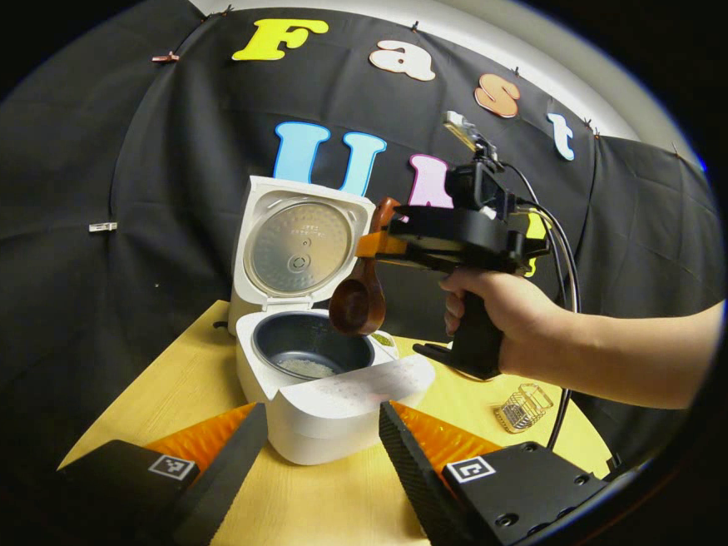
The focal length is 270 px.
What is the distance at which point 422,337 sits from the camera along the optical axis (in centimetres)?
92.0

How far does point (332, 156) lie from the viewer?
700 millimetres

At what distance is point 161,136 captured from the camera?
0.547m

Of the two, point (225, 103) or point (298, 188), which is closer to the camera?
point (298, 188)

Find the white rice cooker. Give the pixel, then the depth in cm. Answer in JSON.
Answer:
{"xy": [329, 413], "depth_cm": 23.1}

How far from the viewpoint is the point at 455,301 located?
0.774 ft

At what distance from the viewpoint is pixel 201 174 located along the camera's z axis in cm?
63.5

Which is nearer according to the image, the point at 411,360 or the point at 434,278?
the point at 411,360

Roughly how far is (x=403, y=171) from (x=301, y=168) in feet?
0.980

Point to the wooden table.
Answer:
(320, 521)

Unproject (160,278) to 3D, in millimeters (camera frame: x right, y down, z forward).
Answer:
(-663, 12, 686)

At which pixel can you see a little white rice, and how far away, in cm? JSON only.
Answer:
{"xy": [308, 367], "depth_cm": 47.6}

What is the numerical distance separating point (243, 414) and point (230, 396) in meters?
0.356

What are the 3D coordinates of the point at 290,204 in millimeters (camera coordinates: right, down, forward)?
(-109, -121, 386)

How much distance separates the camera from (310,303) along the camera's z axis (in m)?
0.520

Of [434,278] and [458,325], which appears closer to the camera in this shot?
[458,325]

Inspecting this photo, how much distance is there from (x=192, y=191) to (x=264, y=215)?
489 millimetres

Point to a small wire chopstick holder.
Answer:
(524, 406)

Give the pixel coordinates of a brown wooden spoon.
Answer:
(359, 303)

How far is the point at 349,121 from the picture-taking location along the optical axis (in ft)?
2.211

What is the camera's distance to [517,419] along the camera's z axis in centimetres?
42.6

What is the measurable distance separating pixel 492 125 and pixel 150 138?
1.152 m
